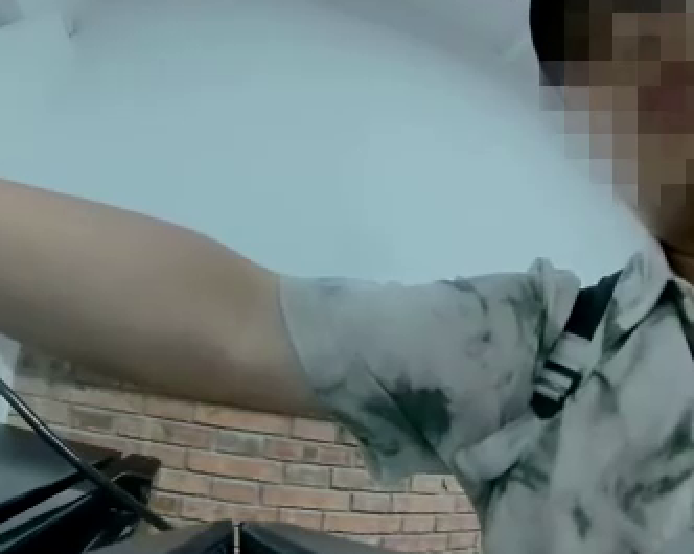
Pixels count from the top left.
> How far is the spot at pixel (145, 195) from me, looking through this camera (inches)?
23.6
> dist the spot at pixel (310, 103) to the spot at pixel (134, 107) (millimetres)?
473
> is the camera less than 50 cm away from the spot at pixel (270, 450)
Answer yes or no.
No
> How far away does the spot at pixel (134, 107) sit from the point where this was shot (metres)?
0.678
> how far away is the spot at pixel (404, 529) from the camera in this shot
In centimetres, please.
73.0
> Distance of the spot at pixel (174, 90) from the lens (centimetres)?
74.5
